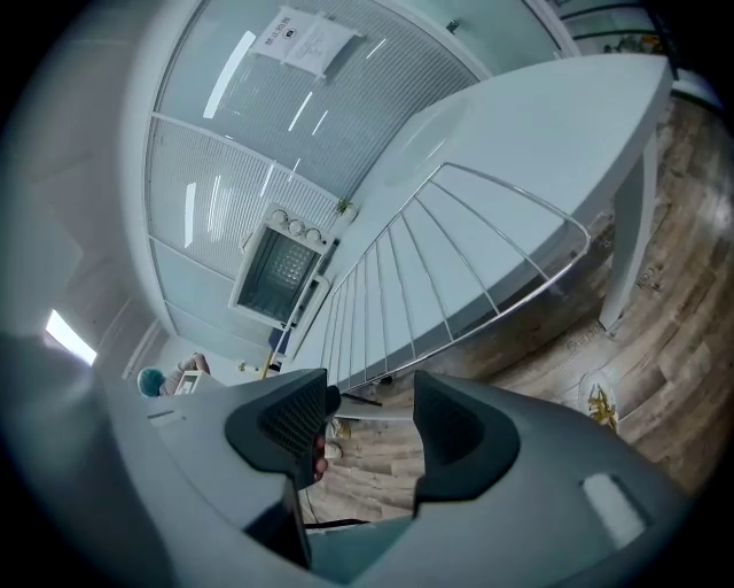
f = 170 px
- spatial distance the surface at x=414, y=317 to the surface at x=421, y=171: 242 mm.
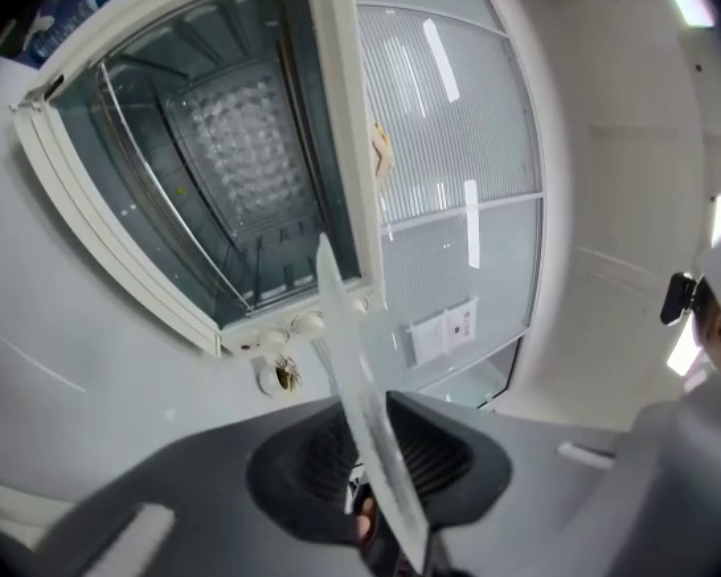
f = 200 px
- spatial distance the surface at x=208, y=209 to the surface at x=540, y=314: 2173 mm.
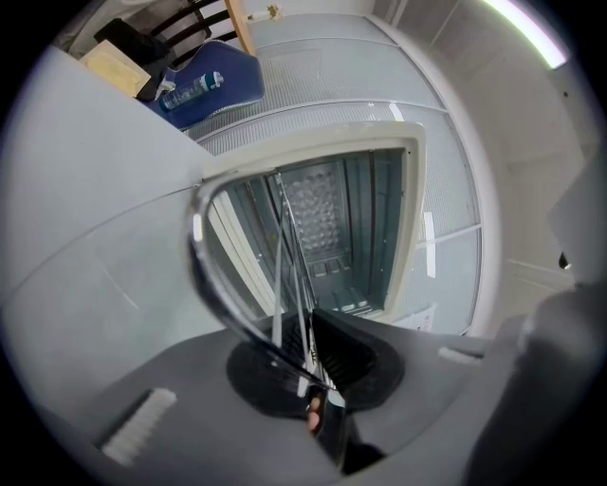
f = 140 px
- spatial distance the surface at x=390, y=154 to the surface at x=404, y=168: 30 mm.
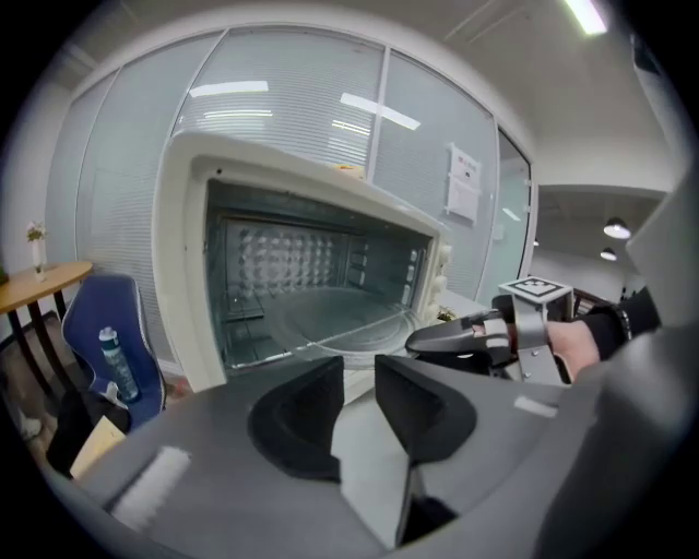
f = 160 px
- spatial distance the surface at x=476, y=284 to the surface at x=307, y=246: 1371 mm.
